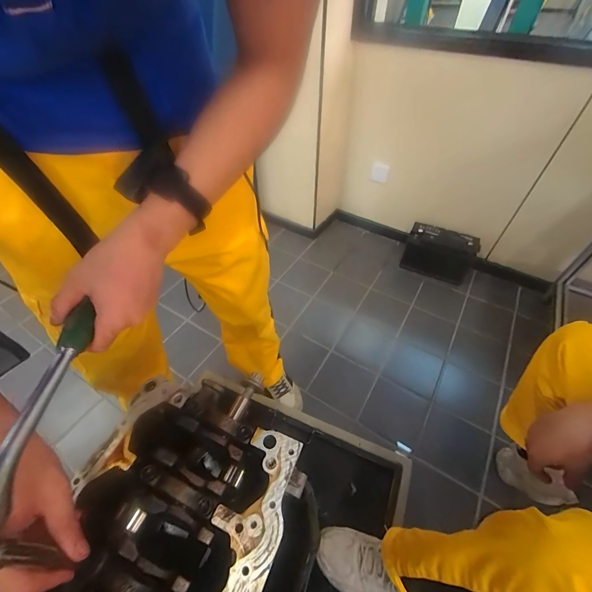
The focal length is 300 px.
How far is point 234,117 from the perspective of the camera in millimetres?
308

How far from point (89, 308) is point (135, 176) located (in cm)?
15.5

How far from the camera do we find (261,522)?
30.5cm

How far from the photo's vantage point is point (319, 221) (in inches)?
66.99

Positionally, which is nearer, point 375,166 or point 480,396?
point 480,396

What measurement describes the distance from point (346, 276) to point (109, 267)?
1.291m

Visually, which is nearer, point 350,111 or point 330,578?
point 330,578

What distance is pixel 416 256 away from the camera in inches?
56.21

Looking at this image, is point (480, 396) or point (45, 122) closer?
point (45, 122)

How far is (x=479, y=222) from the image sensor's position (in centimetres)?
141.7

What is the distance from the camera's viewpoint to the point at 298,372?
1.179 m

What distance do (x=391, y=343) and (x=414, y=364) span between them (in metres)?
0.130

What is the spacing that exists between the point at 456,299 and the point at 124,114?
142.7cm

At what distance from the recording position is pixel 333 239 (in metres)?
1.661

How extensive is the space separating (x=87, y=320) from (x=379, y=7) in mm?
1620

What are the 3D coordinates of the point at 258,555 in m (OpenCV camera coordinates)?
(-0.036, 0.250, 0.287)

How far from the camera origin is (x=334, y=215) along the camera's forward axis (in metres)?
1.724

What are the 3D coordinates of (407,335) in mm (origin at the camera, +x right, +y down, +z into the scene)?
(485, 173, 1294)

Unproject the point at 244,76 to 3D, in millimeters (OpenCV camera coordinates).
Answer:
(-52, -222, 302)

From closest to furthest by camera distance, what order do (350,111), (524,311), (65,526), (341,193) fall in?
(65,526), (524,311), (350,111), (341,193)

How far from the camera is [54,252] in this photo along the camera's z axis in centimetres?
39.1

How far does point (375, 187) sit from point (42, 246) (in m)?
1.559

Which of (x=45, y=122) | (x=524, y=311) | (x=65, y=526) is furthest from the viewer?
(x=524, y=311)
